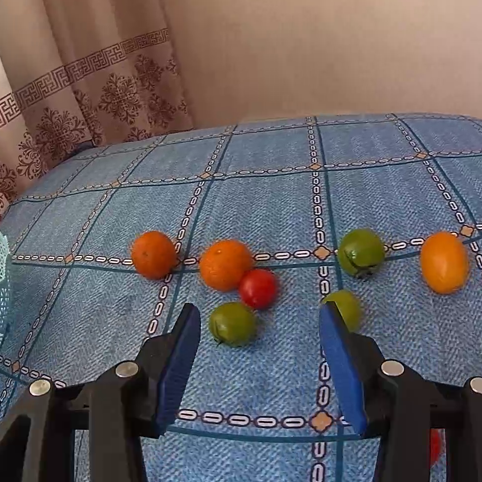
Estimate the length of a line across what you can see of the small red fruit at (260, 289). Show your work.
Real span ≈ 2.6 cm
Opposite edges: (243, 278), (275, 299)
Span in the image = √((275 − 243)² + (299 − 278)²) = 38 px
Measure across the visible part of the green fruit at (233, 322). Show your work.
Real span ≈ 2.8 cm
Opposite edges: (233, 302), (233, 347)
Span in the image = 347 − 302 = 45 px
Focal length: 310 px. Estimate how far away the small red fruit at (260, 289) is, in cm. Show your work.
Depth = focal length × real span / span in the image = 310 × 2.6 / 38 = 21.2 cm
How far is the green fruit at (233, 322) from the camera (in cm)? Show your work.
Depth = focal length × real span / span in the image = 310 × 2.8 / 45 = 19.3 cm
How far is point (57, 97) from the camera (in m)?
0.492
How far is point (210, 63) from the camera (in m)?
0.946
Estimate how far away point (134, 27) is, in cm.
79.2
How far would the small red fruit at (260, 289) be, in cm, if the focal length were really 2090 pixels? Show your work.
Depth = focal length × real span / span in the image = 2090 × 2.6 / 38 = 143.0 cm
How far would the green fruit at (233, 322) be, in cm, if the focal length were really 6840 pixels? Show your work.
Depth = focal length × real span / span in the image = 6840 × 2.8 / 45 = 425.6 cm
